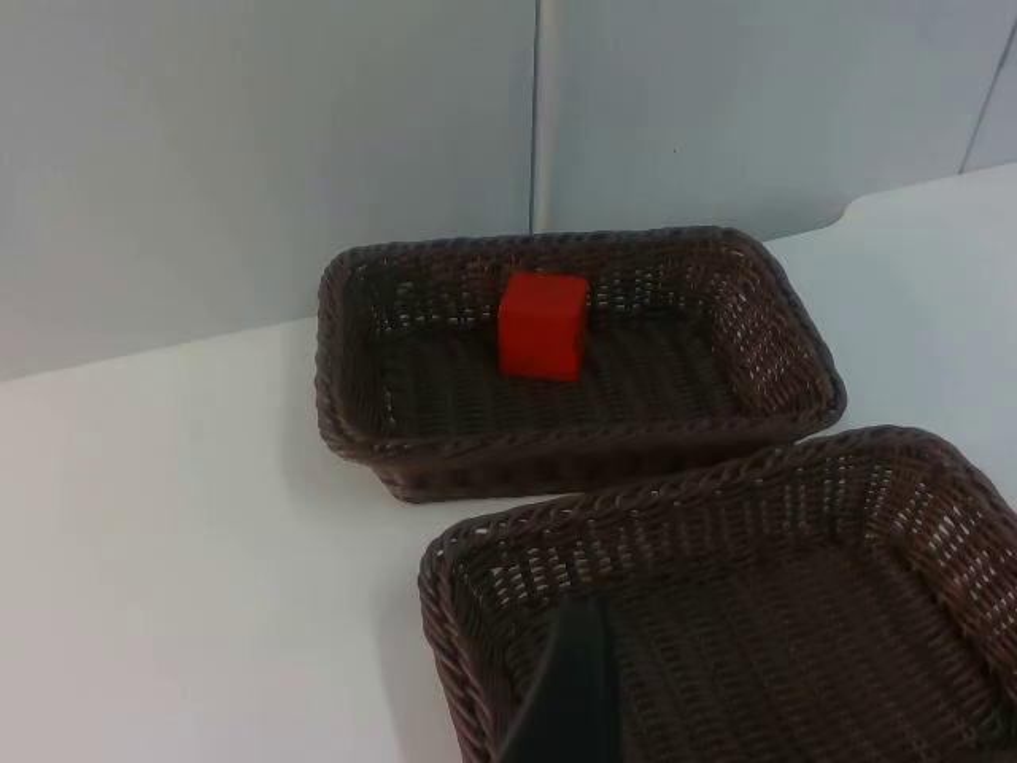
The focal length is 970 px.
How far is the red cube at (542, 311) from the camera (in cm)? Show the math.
Physical size ≈ 6.4 cm
Edges: (538, 377), (545, 276)
Apparent size = √((545 - 538)² + (377 - 276)²) = 101 px
Depth = focal length · physical size / apparent size = 970 · 6.4 / 101 = 61.5 cm
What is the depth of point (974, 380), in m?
0.65
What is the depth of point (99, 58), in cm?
51.8
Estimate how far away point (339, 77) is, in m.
0.57
